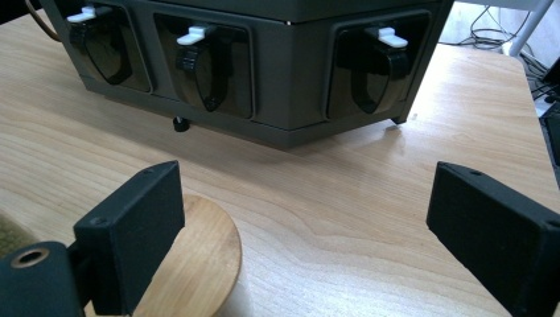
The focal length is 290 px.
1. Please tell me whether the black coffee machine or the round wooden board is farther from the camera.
black coffee machine
